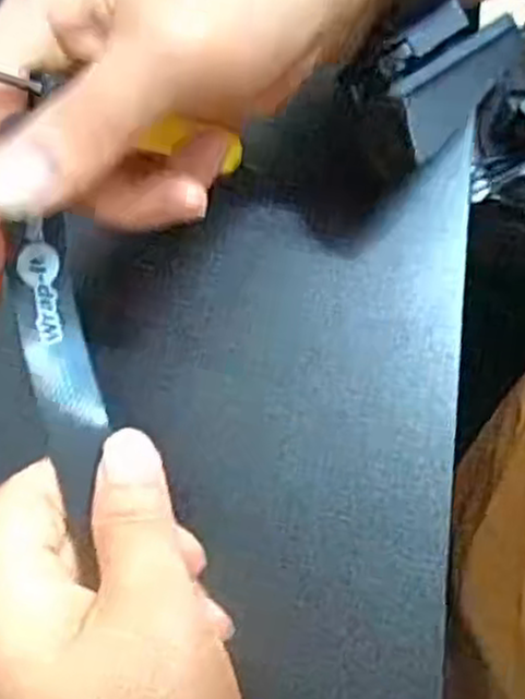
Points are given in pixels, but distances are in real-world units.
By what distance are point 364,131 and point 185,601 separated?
18.9 centimetres

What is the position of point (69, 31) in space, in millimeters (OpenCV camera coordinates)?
(-54, -87, 233)

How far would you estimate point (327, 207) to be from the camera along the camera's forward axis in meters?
0.334

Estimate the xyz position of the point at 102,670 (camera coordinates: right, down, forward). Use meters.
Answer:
(-0.039, 0.077, 0.198)

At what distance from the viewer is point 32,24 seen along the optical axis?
233mm

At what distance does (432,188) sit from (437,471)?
4.38 inches

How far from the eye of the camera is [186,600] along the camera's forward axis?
214 millimetres

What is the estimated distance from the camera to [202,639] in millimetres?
209

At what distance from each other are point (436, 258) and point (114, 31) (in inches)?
6.46

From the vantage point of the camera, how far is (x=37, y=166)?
0.217 m

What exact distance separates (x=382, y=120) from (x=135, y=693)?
0.712 feet

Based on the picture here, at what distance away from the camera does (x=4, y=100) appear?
0.231 meters

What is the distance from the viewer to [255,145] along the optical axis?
31.9 centimetres

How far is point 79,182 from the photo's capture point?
221 mm

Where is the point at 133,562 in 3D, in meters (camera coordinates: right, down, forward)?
(-0.034, 0.055, 0.217)

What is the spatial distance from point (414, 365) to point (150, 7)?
178 millimetres

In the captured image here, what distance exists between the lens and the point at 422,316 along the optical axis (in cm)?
34.6

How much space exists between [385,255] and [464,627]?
0.167m
